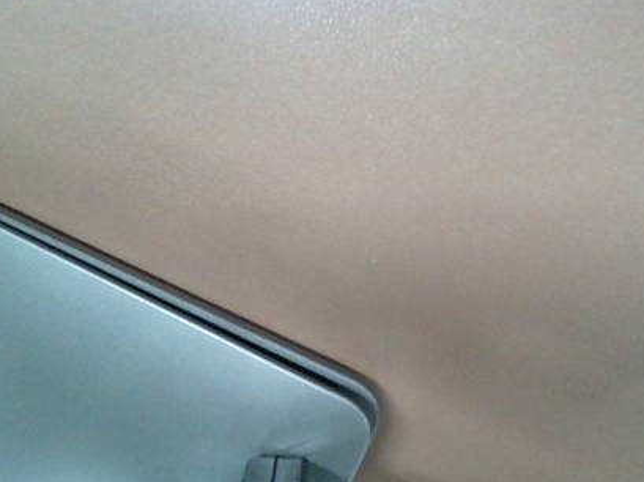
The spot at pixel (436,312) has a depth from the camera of 15.7 centimeters.
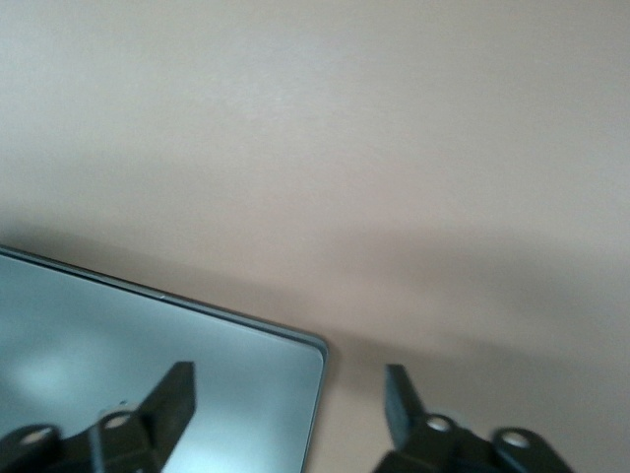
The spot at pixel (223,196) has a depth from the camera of 26.0 centimeters.
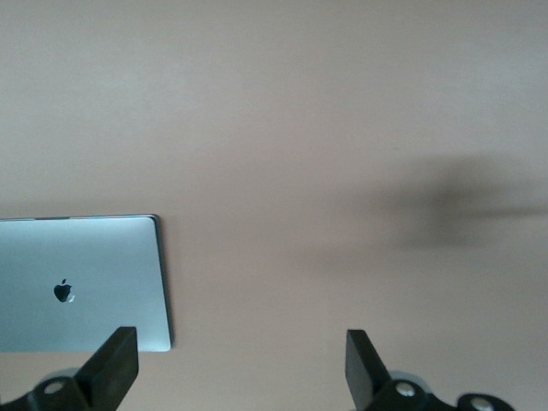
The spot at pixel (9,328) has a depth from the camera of 53.2 centimeters.
